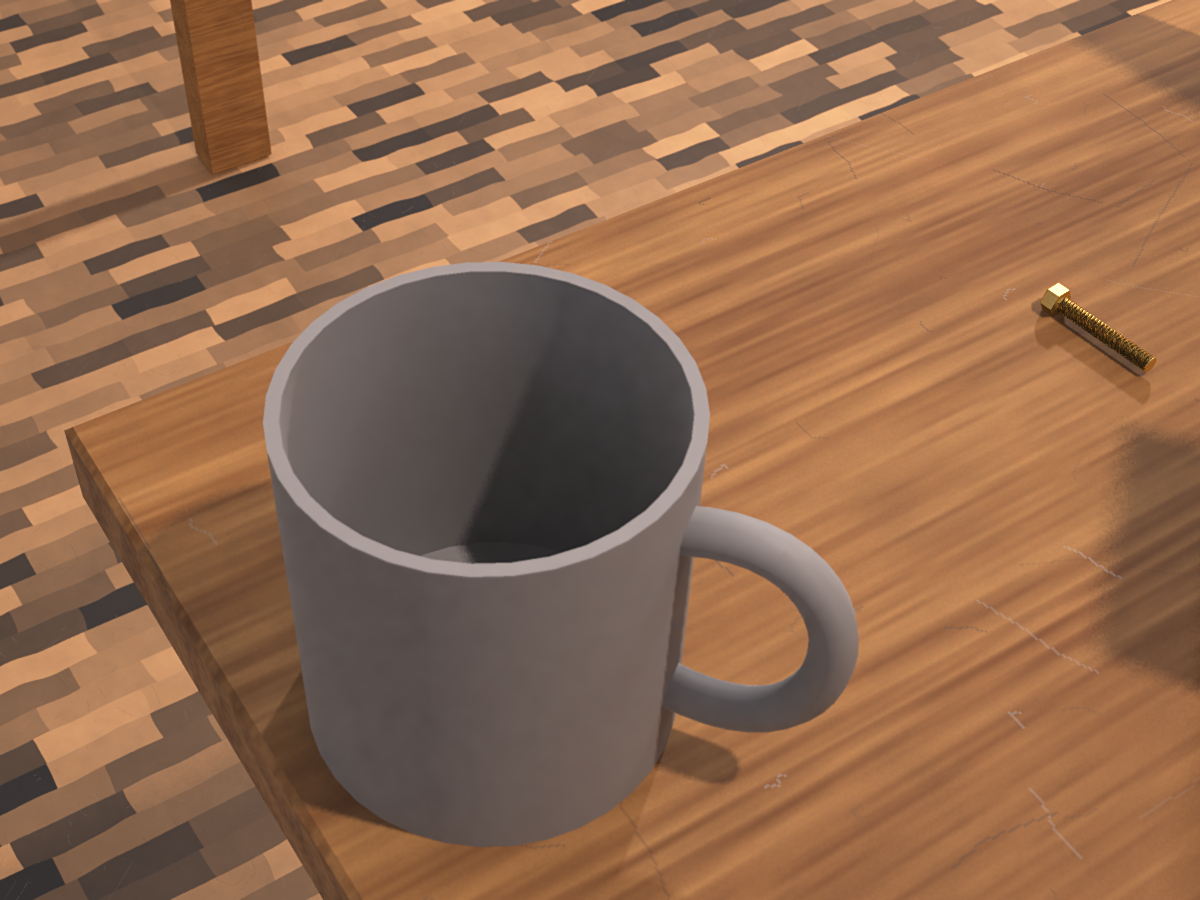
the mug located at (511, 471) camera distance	39.1 cm
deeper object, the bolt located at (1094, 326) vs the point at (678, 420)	the bolt located at (1094, 326)
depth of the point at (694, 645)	39.5 cm
